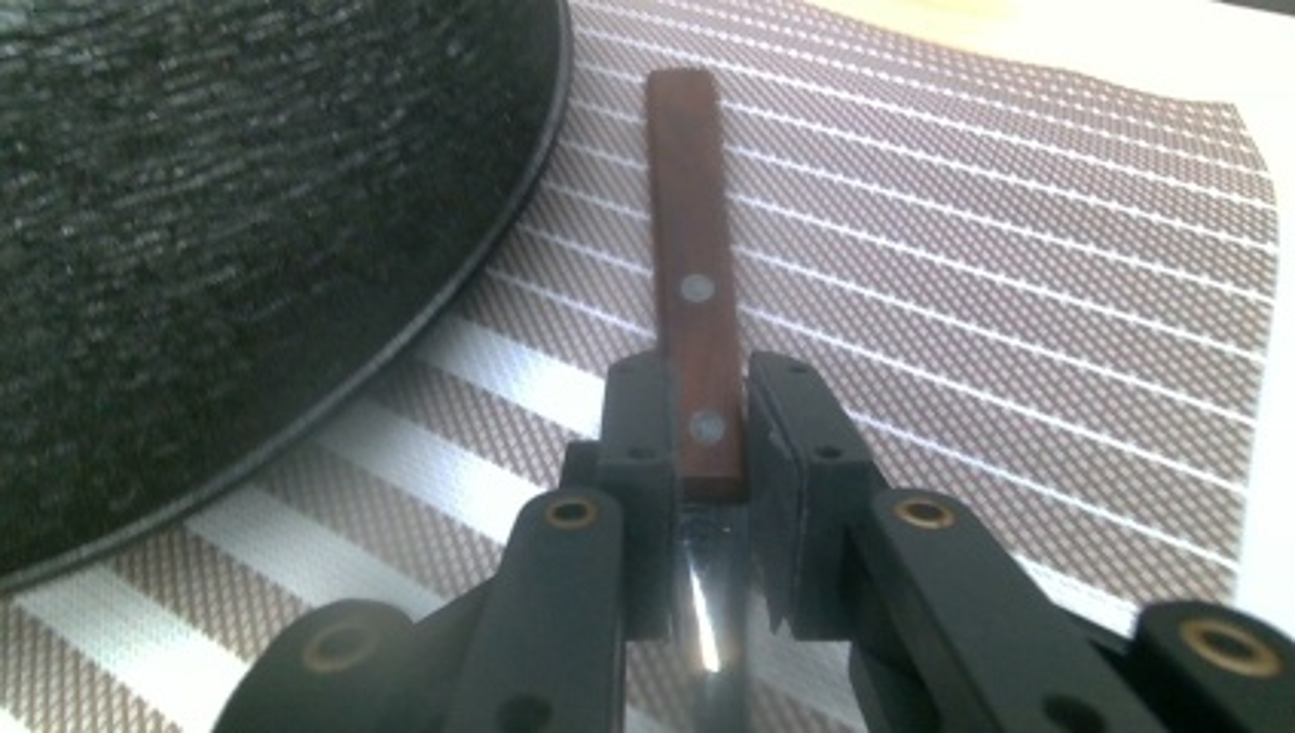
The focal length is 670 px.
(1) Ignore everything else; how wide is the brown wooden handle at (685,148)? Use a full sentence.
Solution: In reality, the brown wooden handle at (685,148) is 1.2 cm wide.
